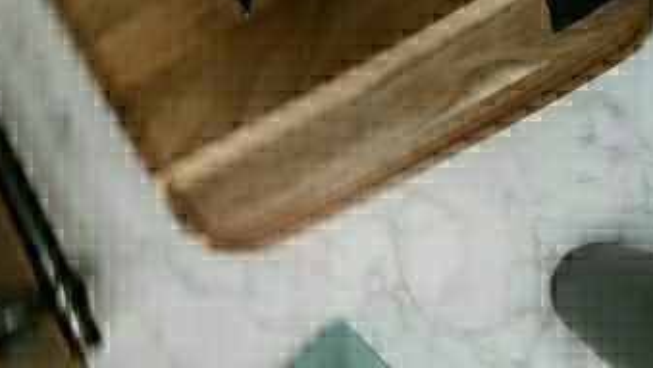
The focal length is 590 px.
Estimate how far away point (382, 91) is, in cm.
42.9
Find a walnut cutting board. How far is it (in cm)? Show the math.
Pixel: (397, 52)
Edge pixels: (97, 76), (594, 76)
Apparent span = 594 − 97 = 497 px
Real span ≈ 36.0 cm
Distance = focal length × real span / apparent span = 590 × 36.0 / 497 = 42.7 cm
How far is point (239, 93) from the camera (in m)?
0.436
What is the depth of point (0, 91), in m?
0.463
